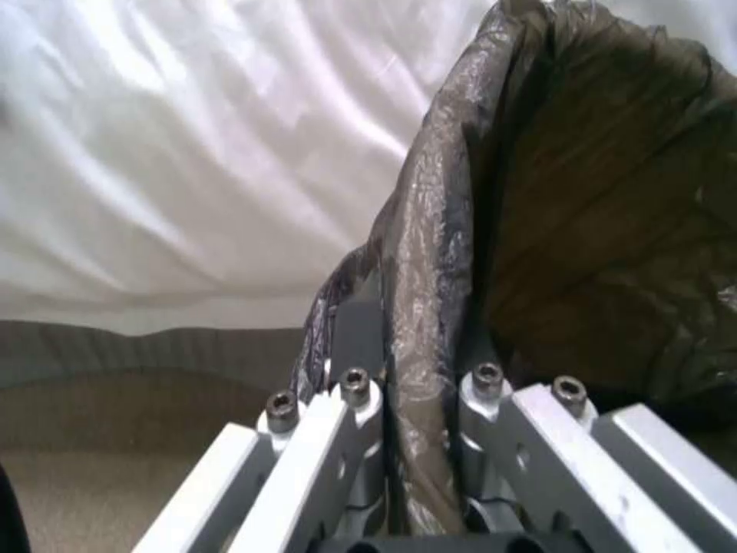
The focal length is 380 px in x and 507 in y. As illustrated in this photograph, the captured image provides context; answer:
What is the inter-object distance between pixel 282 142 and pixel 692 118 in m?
0.24

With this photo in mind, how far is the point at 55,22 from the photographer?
0.826ft

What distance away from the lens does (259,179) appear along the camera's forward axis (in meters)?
0.29

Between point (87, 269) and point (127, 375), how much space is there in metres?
0.39

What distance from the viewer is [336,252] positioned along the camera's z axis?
0.31 meters

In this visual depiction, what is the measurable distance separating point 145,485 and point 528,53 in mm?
625

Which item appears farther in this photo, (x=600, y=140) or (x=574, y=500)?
(x=600, y=140)

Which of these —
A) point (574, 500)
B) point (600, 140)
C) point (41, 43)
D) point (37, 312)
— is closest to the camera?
point (574, 500)

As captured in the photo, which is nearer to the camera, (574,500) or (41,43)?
(574,500)

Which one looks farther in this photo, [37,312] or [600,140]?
[37,312]

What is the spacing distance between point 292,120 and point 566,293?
0.674ft

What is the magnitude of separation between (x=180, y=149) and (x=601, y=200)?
0.910 ft

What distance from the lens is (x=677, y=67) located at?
14.8cm

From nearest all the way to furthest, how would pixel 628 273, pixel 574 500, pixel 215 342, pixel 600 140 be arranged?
pixel 574 500, pixel 600 140, pixel 628 273, pixel 215 342

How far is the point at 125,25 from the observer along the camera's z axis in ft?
0.83

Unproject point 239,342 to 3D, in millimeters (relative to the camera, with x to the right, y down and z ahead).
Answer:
(-194, 72, 566)

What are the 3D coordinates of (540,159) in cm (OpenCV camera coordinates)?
(7.6, -4.0, 16.5)

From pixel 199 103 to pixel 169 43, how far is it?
34 mm

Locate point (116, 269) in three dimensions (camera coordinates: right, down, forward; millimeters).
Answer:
(-215, -7, 317)

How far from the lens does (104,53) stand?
0.26 m

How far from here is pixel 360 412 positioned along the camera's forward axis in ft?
0.30

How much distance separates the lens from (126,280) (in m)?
0.32

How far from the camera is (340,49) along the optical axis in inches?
10.61
